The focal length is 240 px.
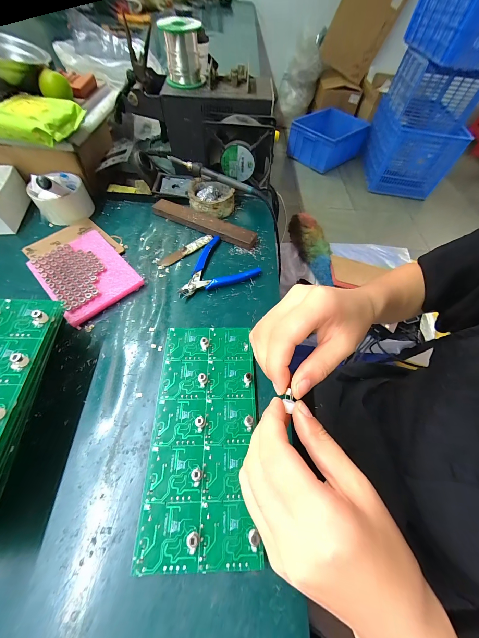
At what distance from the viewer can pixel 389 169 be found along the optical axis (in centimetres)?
194.3

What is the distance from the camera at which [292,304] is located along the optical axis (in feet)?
0.610

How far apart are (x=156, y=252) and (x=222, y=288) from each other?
0.136m

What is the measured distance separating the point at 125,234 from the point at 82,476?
0.354 metres

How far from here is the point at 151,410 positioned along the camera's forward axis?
10.35 inches

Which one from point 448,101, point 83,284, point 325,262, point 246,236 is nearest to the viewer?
point 83,284

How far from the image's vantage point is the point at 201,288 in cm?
34.9

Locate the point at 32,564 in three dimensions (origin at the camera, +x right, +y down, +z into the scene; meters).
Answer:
(-0.172, 0.204, 0.199)

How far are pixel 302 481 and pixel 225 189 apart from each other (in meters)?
0.486

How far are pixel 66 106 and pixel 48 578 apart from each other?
1.944ft

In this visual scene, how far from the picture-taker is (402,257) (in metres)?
0.922

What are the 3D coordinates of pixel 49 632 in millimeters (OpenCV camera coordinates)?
(-143, 235, 179)

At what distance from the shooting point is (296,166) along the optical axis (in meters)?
2.431

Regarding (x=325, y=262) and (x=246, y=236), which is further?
(x=325, y=262)

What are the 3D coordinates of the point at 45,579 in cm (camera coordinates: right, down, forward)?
(-15.8, 21.3, 19.4)

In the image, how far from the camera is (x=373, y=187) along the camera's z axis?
206.3 cm

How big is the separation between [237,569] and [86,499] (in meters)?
0.147

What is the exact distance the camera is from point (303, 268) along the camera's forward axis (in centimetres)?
88.8

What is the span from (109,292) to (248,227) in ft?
0.883

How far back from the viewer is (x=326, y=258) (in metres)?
0.851

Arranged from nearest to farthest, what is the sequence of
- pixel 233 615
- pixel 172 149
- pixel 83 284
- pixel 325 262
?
pixel 233 615, pixel 83 284, pixel 172 149, pixel 325 262

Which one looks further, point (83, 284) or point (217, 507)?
point (83, 284)

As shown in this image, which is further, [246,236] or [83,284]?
[246,236]
